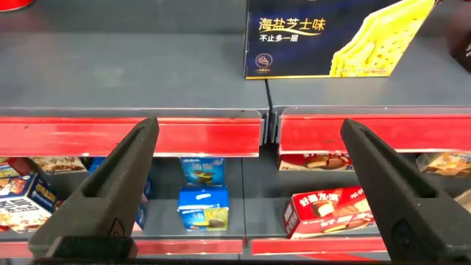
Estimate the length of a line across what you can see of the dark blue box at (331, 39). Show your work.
Actual span ≈ 16.0 cm
Opposite edges: (245, 39), (412, 39)
Apparent span = 412 − 245 = 167 px
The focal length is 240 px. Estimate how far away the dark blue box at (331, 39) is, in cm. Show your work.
Distance = focal length × actual span ÷ apparent span = 240 × 16.0 ÷ 167 = 23.0 cm
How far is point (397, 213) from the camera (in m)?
0.082
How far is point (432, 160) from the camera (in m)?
0.611
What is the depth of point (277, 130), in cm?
23.6
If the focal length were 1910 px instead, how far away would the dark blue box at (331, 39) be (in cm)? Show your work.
Distance = focal length × actual span ÷ apparent span = 1910 × 16.0 ÷ 167 = 183.0 cm
